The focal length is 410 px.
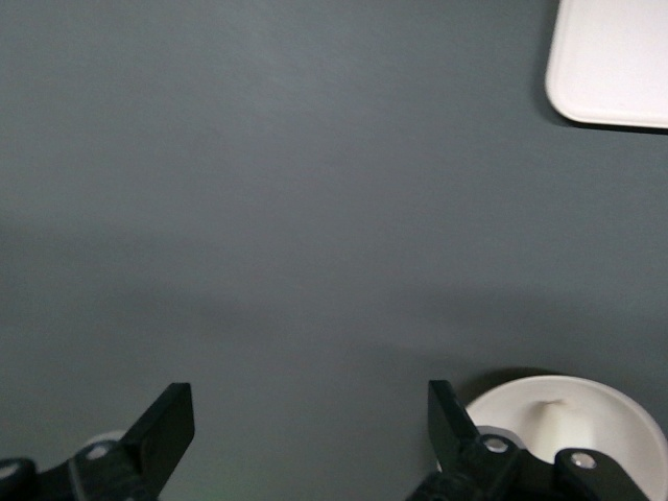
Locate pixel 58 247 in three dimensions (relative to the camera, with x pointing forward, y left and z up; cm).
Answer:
(44.6, 30.9, 0.8)

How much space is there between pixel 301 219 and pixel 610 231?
278mm

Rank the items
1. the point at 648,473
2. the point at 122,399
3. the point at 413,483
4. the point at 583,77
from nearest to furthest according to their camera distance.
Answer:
the point at 583,77
the point at 648,473
the point at 413,483
the point at 122,399

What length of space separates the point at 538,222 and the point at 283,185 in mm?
236

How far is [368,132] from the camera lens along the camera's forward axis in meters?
0.368

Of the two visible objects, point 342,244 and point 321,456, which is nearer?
point 342,244

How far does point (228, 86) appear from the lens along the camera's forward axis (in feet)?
1.247

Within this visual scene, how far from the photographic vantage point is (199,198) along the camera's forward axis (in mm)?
407

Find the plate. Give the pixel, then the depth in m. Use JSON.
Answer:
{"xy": [626, 403], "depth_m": 0.358}

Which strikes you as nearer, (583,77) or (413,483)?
(583,77)

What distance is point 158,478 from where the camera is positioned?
123 millimetres

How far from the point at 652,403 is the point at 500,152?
0.899ft

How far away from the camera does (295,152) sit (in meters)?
0.382

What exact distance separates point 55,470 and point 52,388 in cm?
47.5

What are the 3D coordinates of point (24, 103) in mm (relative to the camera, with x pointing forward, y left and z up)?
(418, 325, 157)

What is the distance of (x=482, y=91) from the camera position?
34.6cm

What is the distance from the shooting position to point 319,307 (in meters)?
0.409

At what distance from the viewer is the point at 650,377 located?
370 millimetres

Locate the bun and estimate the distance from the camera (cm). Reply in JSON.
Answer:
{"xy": [552, 415], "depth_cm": 38.4}
